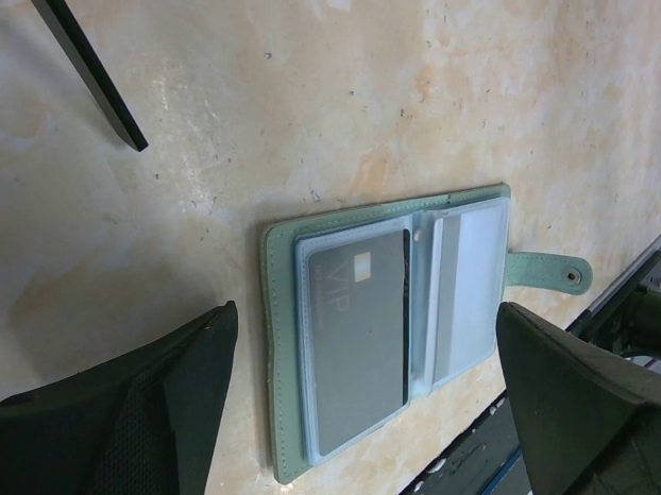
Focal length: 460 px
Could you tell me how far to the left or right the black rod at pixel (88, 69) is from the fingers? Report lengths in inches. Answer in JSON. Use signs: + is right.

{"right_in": -2.3}

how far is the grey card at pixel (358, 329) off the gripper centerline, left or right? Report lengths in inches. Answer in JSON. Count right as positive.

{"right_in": -0.1}

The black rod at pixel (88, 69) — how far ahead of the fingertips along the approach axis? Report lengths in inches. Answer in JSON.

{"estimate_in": 0.4}

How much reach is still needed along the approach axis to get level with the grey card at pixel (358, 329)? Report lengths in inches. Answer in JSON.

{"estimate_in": 0.6}

